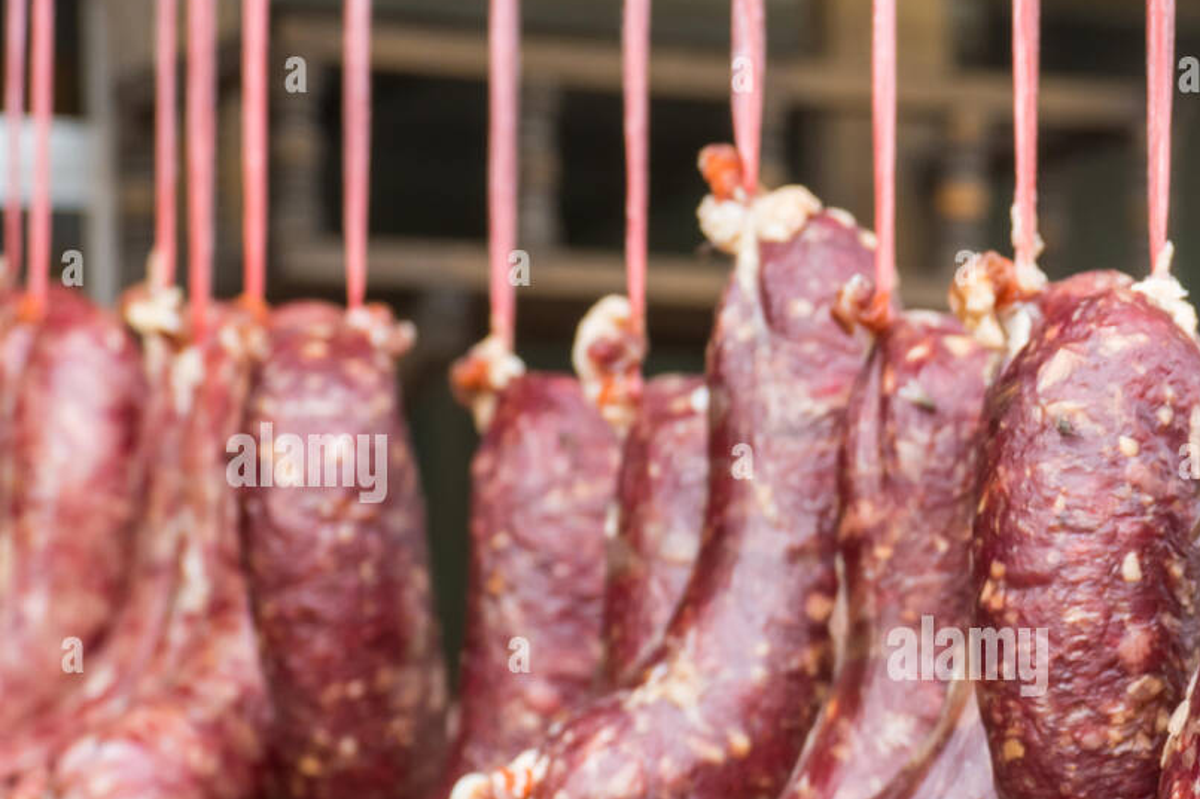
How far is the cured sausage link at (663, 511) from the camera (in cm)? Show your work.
Edges: (661, 377), (630, 683)
Physical size: about 8.0 cm
Size in the image = sqrt((661 - 630)^2 + (683 - 377)^2) = 308 px
Focal length: about 4240 px
Depth = focal length * physical size / size in the image = 4240 * 8.0 / 308 = 110.1 cm
